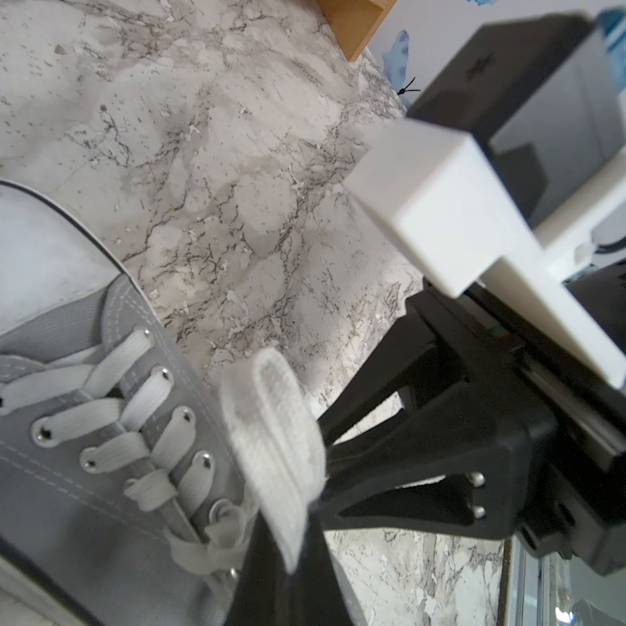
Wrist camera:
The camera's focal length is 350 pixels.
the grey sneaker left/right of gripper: Left
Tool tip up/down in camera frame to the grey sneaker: Up
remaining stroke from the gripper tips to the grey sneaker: 22 mm
